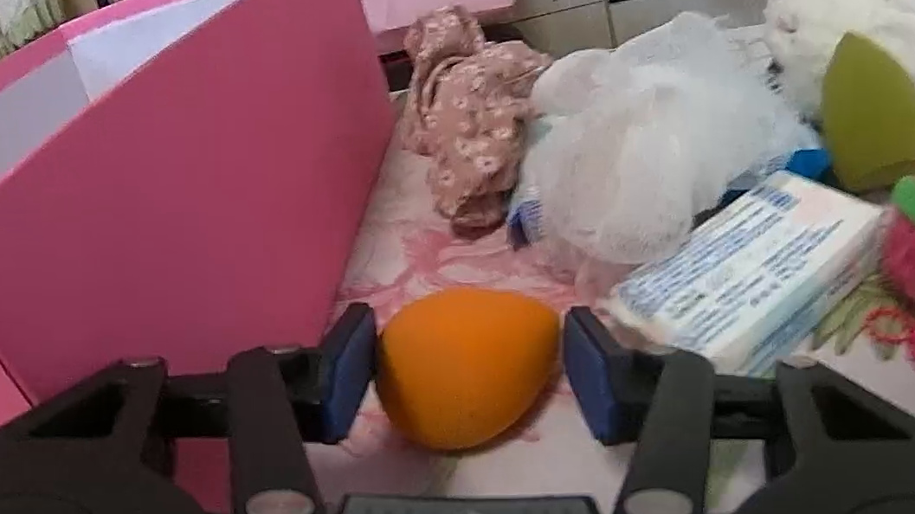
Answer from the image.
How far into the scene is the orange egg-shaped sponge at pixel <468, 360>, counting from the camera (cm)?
Somewhere near 13.8 centimeters.

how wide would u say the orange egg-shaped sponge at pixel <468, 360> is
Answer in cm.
roughly 4.1 centimeters

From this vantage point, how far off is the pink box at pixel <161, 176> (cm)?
I'd say 13.3 centimeters.

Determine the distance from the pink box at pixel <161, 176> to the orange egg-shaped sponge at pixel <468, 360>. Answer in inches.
That's roughly 3.1 inches.

